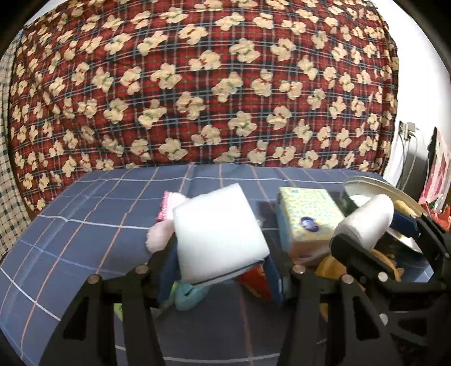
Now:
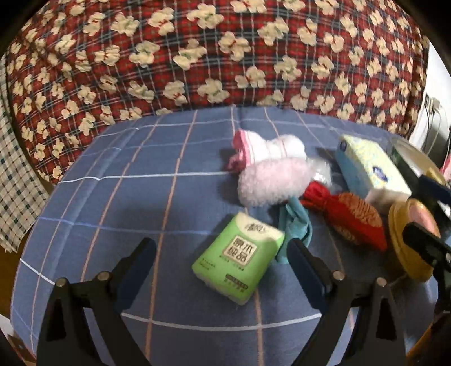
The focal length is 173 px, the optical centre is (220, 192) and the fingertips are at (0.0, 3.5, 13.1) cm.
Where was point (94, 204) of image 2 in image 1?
[59, 240]
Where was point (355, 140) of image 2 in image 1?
[293, 191]
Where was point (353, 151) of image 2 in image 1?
[284, 203]
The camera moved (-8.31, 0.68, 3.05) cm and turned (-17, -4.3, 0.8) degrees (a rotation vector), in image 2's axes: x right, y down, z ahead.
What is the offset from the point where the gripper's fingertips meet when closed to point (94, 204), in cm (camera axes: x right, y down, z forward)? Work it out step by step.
In image 1: (59, 240)
Lens distortion: too large to triangulate
Estimated depth ≈ 19.7 cm
Right of the camera ≈ -17.9 cm
Down from the camera ≈ 1.7 cm
Offset = (right, down, depth) - fingertips = (-17.9, 1.7, 19.7) - (0.0, 3.5, 13.1) = (-17.9, -1.8, 6.6) cm
Would the fingertips close on that exact spot? no
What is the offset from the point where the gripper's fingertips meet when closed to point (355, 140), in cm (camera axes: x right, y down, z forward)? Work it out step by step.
In image 1: (293, 191)
Lens distortion: too large to triangulate
Estimated depth ≈ 20.4 cm
Right of the camera ≈ 21.5 cm
Down from the camera ≈ -8.3 cm
Offset = (right, down, depth) - fingertips = (21.5, -8.3, 20.4) - (0.0, 3.5, 13.1) = (21.5, -11.8, 7.3) cm
Would the fingertips close on that exact spot? no
